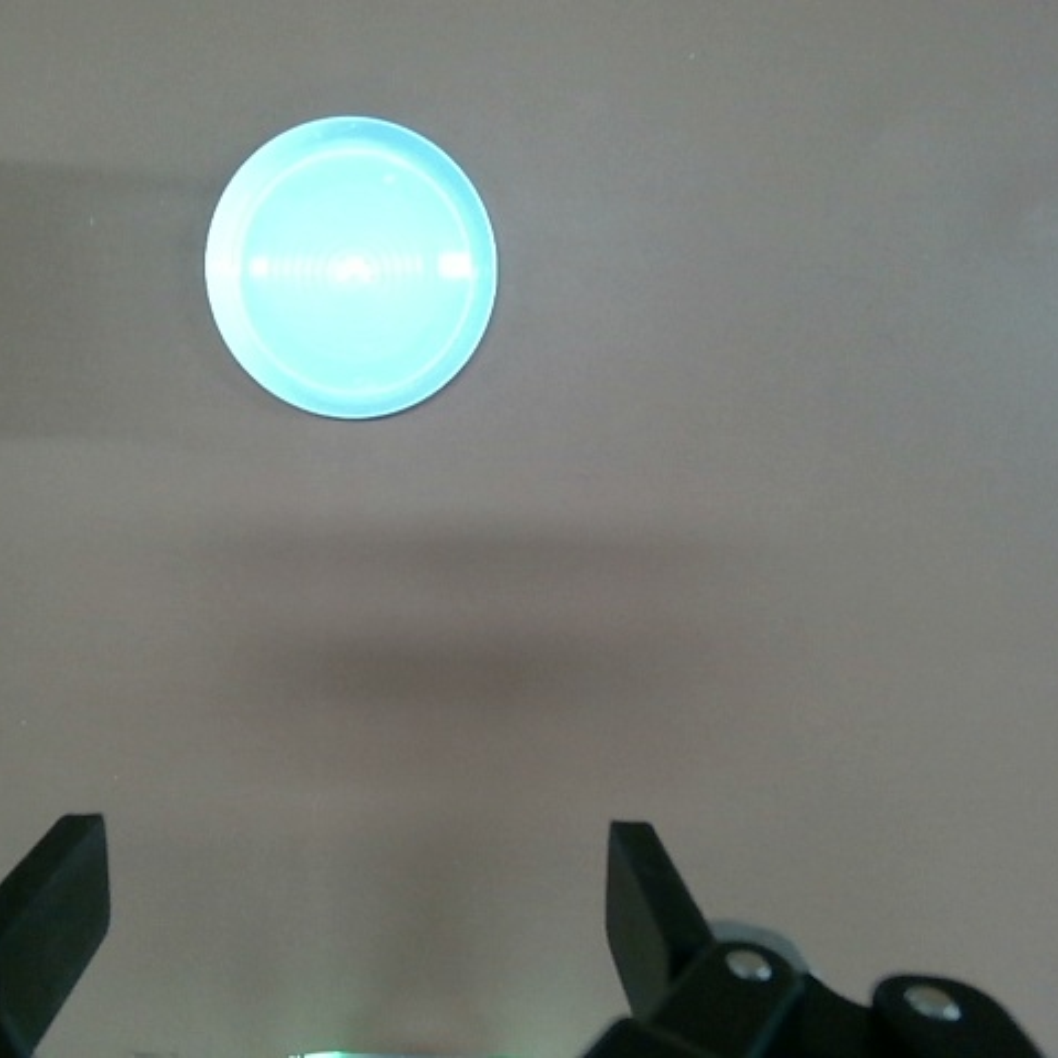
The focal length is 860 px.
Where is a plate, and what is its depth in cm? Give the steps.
Location: (351, 243)
Edge pixels: (350, 117), (350, 417)
Apparent size = 417 - 117 = 300 px
Actual size ~ 18.9 cm
Distance from the camera = focal length * actual size / apparent size = 860 * 18.9 / 300 = 54.2 cm
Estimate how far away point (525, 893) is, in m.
0.64
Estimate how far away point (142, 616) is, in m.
0.60
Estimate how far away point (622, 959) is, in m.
0.14
